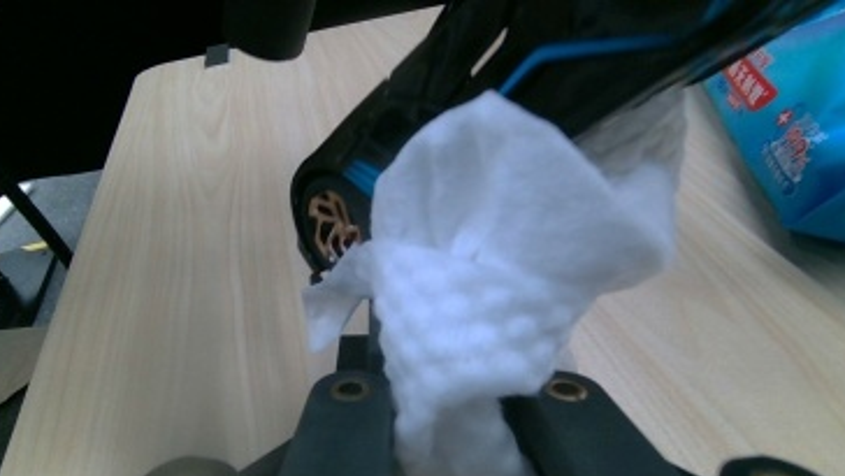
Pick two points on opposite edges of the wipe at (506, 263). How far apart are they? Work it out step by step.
Actual size ≈ 3.4 cm
Endpoints: (377, 188), (586, 309)
Size in the image = √((586 − 377)² + (309 − 188)²) = 241 px
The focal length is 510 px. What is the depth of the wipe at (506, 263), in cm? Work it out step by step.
Depth = focal length × actual size / size in the image = 510 × 3.4 / 241 = 7.2 cm
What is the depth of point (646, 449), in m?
0.060
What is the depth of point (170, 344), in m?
0.203
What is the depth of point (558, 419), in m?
0.067
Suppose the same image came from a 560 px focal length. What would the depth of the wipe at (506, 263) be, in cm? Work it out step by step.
Depth = focal length × actual size / size in the image = 560 × 3.4 / 241 = 7.9 cm
